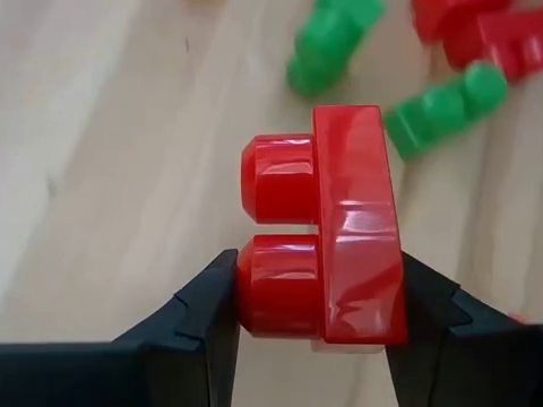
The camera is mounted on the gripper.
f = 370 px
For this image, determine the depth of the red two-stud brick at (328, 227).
The red two-stud brick at (328, 227) sits about 8.3 cm away.
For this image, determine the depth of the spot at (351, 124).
The spot at (351, 124) sits about 9.3 cm away.
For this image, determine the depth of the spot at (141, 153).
The spot at (141, 153) sits about 20.5 cm away.
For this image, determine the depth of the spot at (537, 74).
The spot at (537, 74) sits about 27.3 cm away.
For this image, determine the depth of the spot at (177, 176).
The spot at (177, 176) sits about 20.6 cm away.
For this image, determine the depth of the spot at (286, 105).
The spot at (286, 105) sits about 22.8 cm away.
